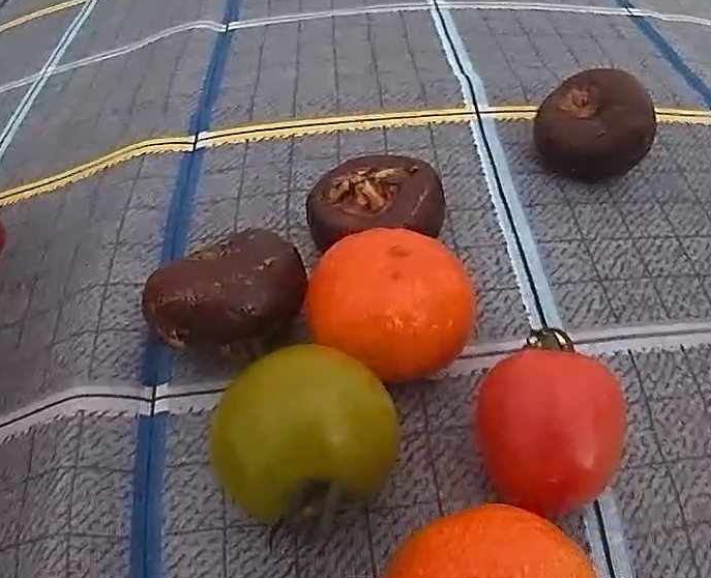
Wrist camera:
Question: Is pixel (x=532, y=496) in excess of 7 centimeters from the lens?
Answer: Yes

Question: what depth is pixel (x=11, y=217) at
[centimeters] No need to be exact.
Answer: 22

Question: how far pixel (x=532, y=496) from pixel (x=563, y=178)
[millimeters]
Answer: 123

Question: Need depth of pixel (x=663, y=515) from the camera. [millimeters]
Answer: 124

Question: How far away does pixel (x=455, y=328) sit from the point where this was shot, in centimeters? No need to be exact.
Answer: 14

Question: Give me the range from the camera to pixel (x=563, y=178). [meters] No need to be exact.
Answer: 0.20

